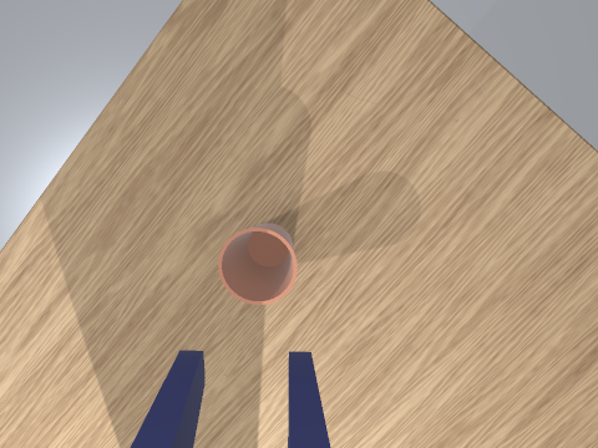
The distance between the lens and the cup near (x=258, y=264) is 47.4 centimetres.
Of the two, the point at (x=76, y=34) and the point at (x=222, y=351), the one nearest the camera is the point at (x=222, y=351).
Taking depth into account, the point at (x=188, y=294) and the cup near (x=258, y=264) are 8.1 centimetres apart.
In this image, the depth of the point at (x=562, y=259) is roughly 45.9 centimetres.
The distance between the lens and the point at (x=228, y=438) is 51.6 centimetres.
